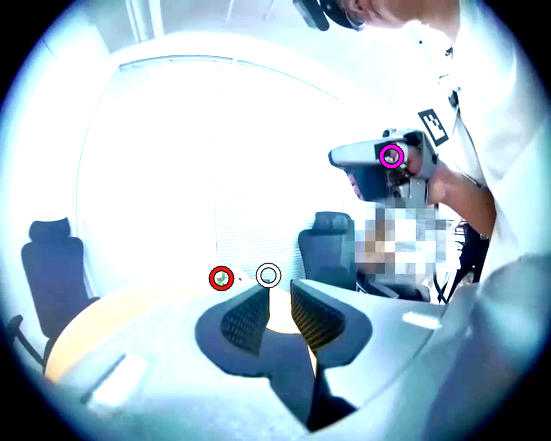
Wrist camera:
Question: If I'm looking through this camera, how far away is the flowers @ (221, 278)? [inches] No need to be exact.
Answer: About 18 inches.

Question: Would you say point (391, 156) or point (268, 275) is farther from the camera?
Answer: Point (268, 275).

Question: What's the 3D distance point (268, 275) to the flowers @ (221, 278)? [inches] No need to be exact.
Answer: About 19 inches.

